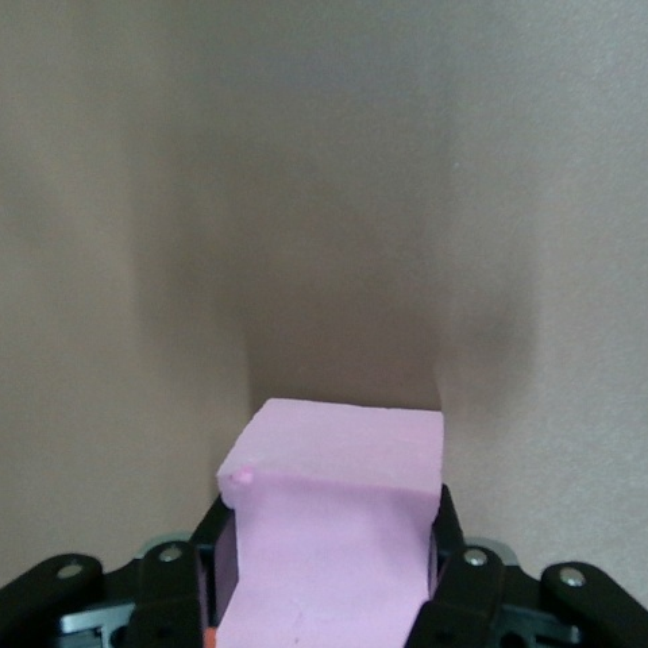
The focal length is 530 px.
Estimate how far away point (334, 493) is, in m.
0.128
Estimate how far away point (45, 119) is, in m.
0.202
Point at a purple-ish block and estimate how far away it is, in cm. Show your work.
Location: (331, 486)
Edge pixels: (236, 523), (431, 523)
Span in pixels = 431 - 236 = 195 px
True span ≈ 4.9 cm
Depth = focal length × true span / span in pixels = 530 × 4.9 / 195 = 13.3 cm
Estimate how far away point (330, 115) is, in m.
0.180
